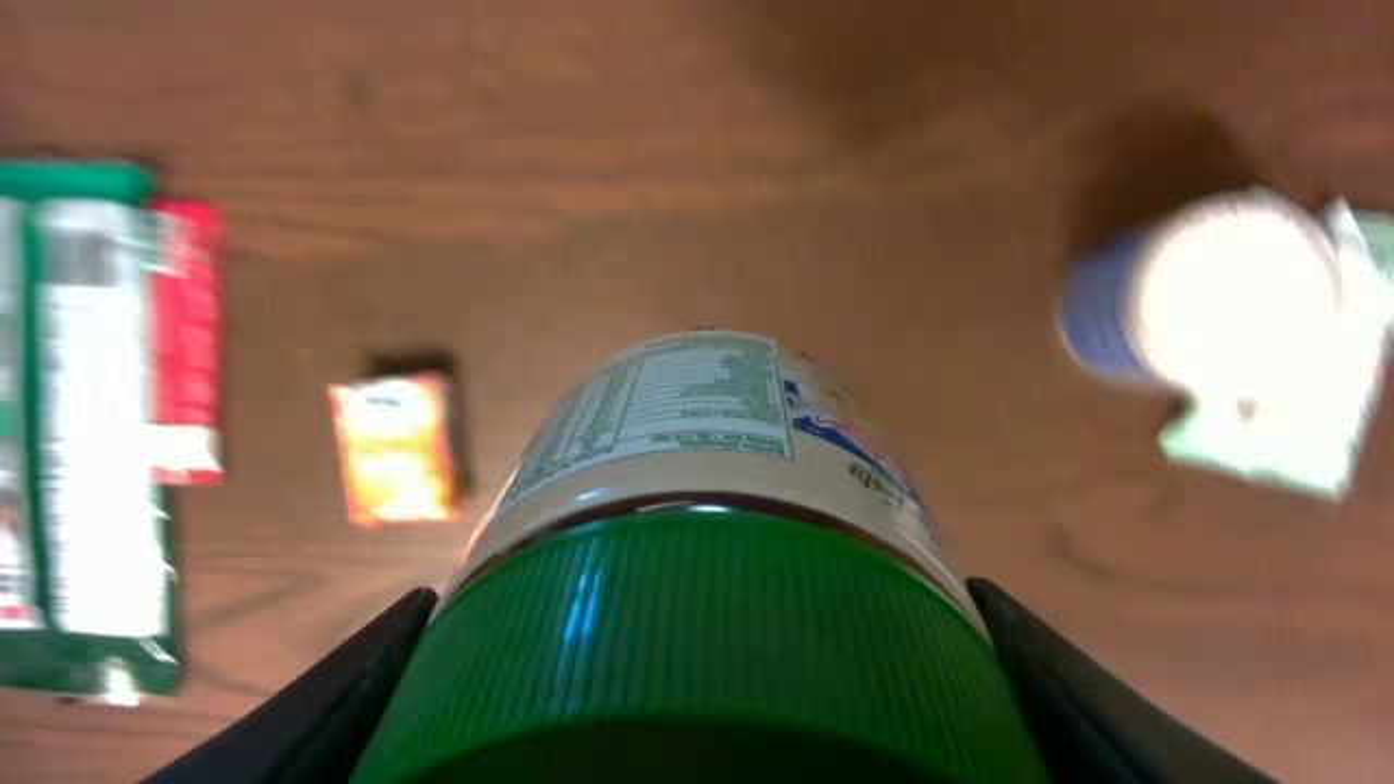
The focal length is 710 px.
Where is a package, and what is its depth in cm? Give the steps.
Location: (388, 410)
Opposite edges: (388, 378), (398, 523)
Apparent size = √((398 - 388)² + (523 - 378)²) = 145 px
Physical size ≈ 7.5 cm
Depth = focal length × physical size / apparent size = 710 × 7.5 / 145 = 36.7 cm
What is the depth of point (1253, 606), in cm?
37.0
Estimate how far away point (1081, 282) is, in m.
0.343
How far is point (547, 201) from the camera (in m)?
0.375
